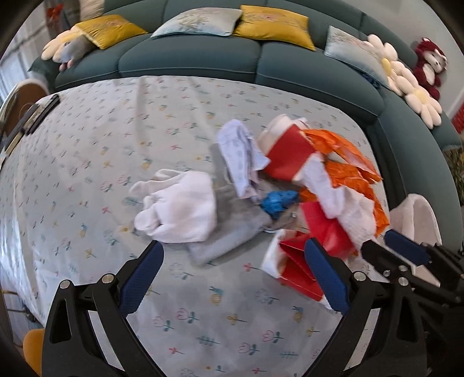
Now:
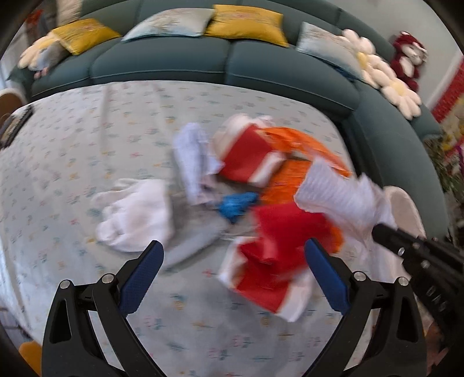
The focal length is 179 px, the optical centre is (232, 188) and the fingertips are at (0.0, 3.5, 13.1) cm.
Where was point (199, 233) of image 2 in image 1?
[241, 227]
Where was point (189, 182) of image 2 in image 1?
[235, 177]
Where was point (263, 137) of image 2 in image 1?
[305, 138]
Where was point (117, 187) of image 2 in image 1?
[158, 177]
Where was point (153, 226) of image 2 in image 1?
[199, 218]
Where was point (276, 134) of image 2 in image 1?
[318, 136]
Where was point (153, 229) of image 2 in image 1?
[198, 221]
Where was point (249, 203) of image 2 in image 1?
[290, 201]
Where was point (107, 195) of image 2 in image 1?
[147, 184]
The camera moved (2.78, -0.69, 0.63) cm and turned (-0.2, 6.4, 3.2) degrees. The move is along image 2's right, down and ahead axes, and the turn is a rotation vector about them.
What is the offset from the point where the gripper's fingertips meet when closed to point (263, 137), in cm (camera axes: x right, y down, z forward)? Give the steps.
In image 1: (305, 138)
Lens distortion: too large to triangulate
Depth by eye ≈ 21.5 cm
Right of the camera ≈ 3.9 cm
Down from the camera ≈ -6.4 cm
Offset = (right, down, depth) - fingertips = (3.9, -6.4, 21.5) - (0.0, 3.5, 13.1) = (3.9, -9.9, 8.4) cm
Would closing now pinch that exact spot? no
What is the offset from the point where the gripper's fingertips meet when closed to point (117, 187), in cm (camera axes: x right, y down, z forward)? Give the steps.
In image 1: (158, 177)
Lens distortion: too large to triangulate
Depth by eye ≈ 19.2 cm
Right of the camera ≈ -14.5 cm
Down from the camera ≈ -0.2 cm
Offset = (right, down, depth) - fingertips = (-14.5, -0.2, 19.2) - (0.0, 3.5, 13.1) = (-14.5, -3.7, 6.1) cm
Would closing now pinch that exact spot? no
